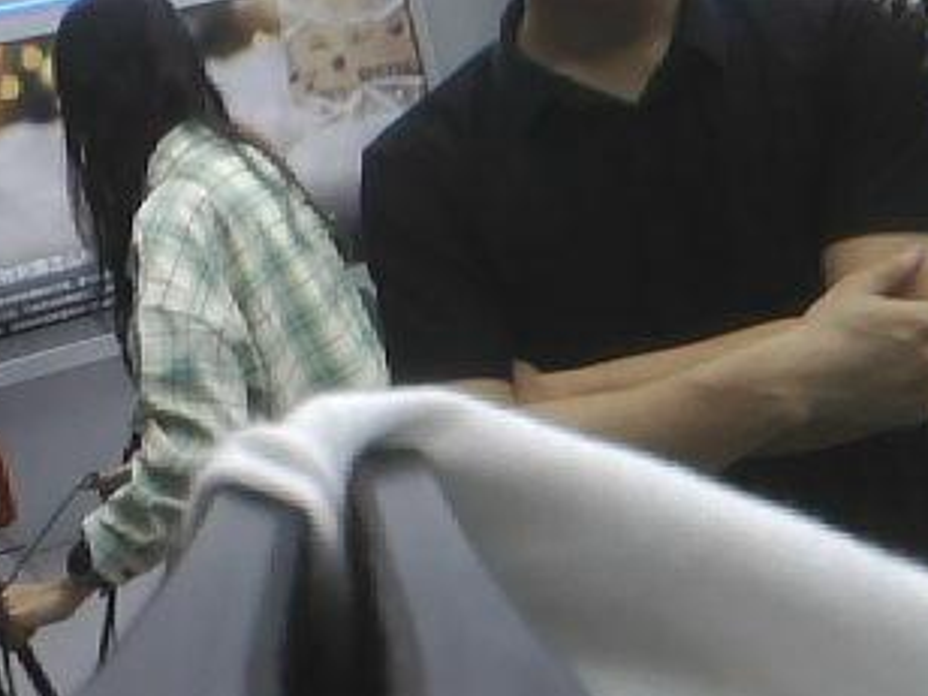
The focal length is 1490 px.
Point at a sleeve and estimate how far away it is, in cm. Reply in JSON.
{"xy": [441, 311], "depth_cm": 104.6}
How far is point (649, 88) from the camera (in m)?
1.030
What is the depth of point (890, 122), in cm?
102.5
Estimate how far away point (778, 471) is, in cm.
103.9
